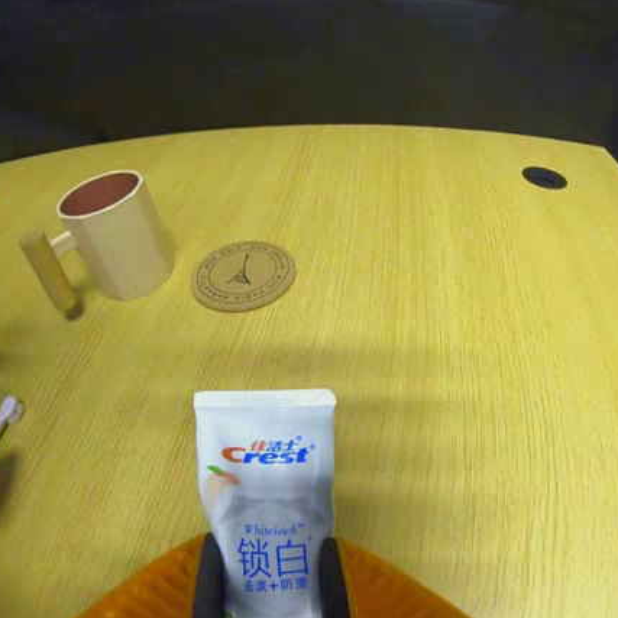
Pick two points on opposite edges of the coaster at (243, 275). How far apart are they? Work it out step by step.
Physical size: about 9.2 cm
Edge pixels: (193, 277), (294, 277)
Apparent size = 294 - 193 = 101 px
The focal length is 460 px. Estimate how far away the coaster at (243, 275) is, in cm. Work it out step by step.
Depth = focal length * physical size / apparent size = 460 * 9.2 / 101 = 41.9 cm
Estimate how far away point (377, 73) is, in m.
0.490
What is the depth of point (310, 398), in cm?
14.0
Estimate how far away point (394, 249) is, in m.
0.412
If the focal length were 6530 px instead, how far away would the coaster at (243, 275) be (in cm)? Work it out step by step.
Depth = focal length * physical size / apparent size = 6530 * 9.2 / 101 = 594.8 cm
